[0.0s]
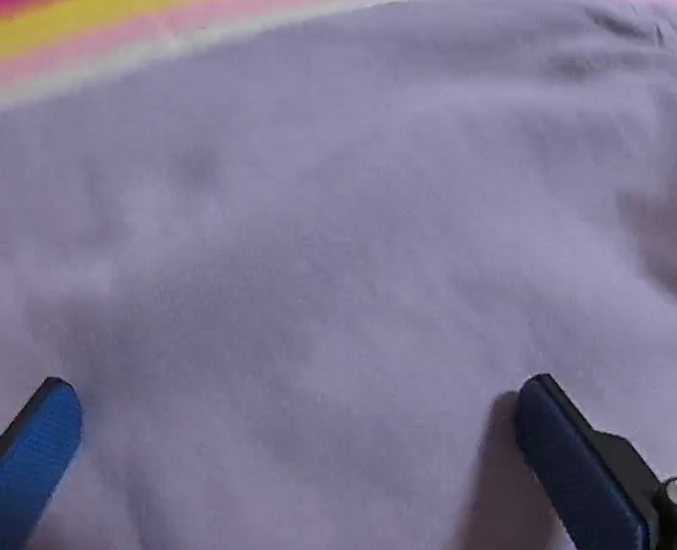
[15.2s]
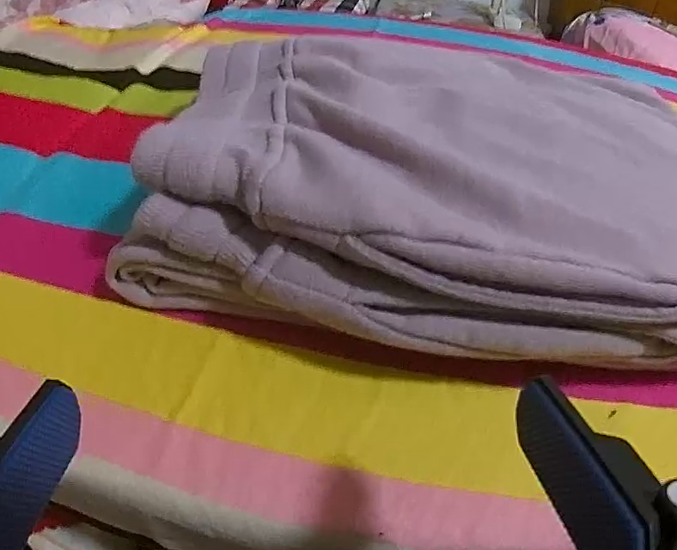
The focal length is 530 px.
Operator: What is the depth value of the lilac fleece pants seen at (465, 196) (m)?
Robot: Maybe 0.190 metres.
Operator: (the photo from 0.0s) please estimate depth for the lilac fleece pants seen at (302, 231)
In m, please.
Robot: Around 0.134 metres.
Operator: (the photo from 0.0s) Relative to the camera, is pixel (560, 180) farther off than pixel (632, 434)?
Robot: yes
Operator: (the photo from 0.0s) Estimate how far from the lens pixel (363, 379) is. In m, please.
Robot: I'd say 0.116 metres.
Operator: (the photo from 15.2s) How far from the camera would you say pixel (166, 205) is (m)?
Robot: It's about 0.185 metres away.
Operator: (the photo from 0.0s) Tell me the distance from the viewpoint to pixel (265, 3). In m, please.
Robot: I'd estimate 0.214 metres.
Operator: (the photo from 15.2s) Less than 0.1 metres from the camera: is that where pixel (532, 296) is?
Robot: no
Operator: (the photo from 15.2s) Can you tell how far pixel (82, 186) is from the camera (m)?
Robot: Depth: 0.271 metres.
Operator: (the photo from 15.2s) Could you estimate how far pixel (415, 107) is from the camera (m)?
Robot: Its depth is about 0.244 metres.
